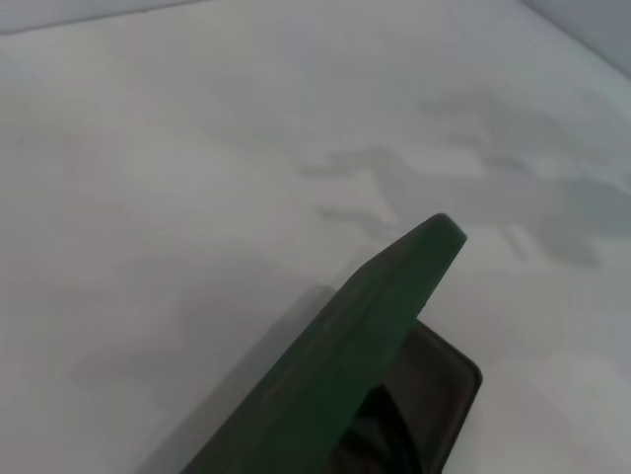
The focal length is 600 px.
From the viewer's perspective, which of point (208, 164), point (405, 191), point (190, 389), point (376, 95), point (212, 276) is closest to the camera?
point (190, 389)

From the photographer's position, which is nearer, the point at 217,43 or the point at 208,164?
the point at 208,164

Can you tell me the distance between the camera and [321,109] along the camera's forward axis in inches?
16.77

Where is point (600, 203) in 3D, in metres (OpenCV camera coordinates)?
(0.234, -0.029, 0.486)

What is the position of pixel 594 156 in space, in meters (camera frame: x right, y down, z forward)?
(0.252, -0.074, 0.537)

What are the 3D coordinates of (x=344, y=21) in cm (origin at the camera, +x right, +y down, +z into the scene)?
(3.1, -19.2, 53.0)

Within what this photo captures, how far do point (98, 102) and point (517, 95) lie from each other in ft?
1.269

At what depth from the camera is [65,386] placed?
23.2 cm

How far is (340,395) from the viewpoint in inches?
7.31

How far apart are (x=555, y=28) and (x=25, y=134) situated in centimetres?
63.8

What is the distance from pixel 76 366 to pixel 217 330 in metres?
0.061

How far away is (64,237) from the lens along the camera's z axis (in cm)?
27.5

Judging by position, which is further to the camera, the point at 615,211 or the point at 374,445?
the point at 615,211

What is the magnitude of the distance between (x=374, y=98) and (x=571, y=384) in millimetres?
247

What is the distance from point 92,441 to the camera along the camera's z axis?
0.728 ft

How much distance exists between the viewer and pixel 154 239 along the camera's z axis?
29.4cm

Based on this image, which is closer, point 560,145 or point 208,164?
point 208,164

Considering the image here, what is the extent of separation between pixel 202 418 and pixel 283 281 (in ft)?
0.283

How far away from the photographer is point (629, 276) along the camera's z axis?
0.432m

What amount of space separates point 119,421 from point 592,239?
1.181 feet

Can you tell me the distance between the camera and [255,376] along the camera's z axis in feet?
0.866

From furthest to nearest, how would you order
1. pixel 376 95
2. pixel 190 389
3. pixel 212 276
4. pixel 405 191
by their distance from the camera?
pixel 376 95 → pixel 405 191 → pixel 212 276 → pixel 190 389

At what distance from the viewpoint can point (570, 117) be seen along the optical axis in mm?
574
